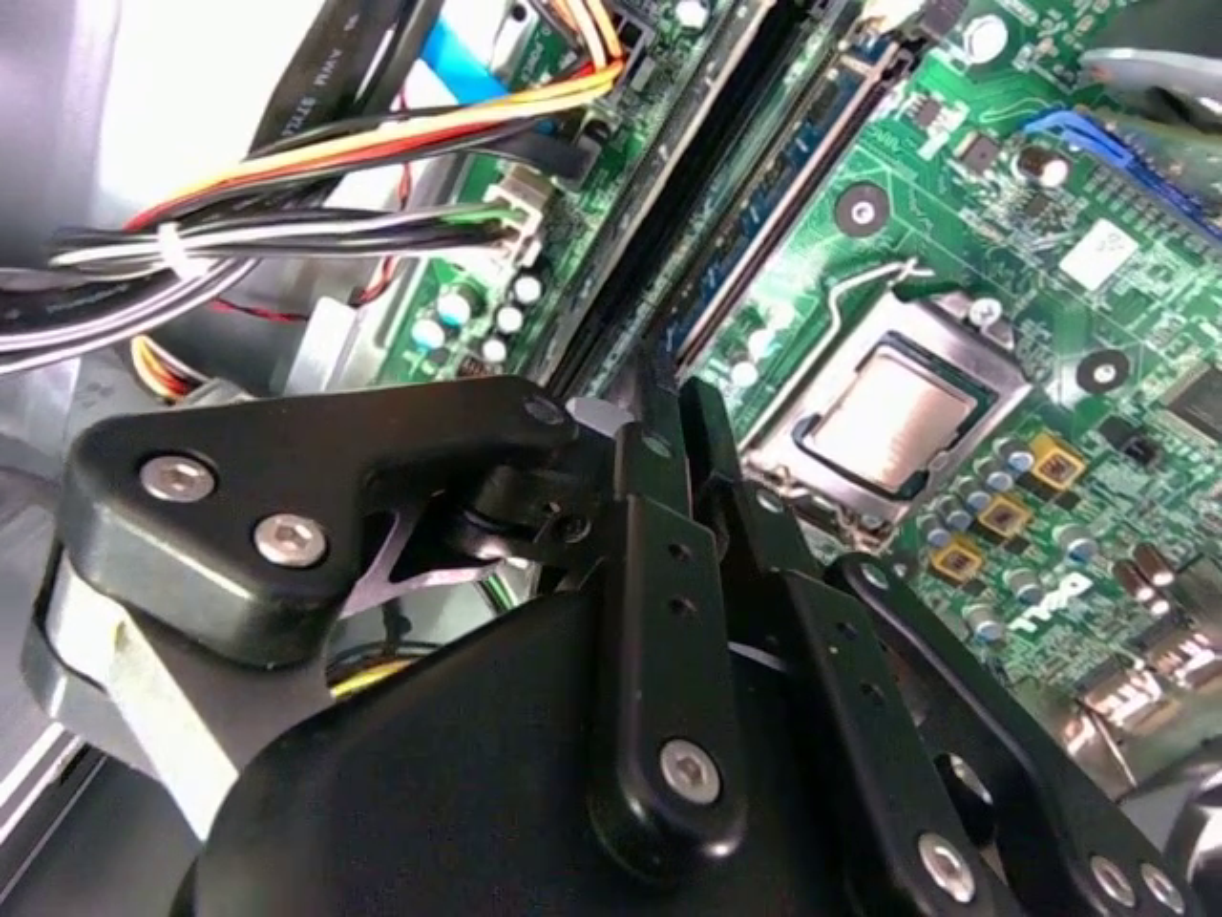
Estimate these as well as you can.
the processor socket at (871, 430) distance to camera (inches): 7.5
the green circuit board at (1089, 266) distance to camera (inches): 6.7
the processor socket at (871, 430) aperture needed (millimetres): 59
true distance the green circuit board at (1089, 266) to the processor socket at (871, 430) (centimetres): 6.0
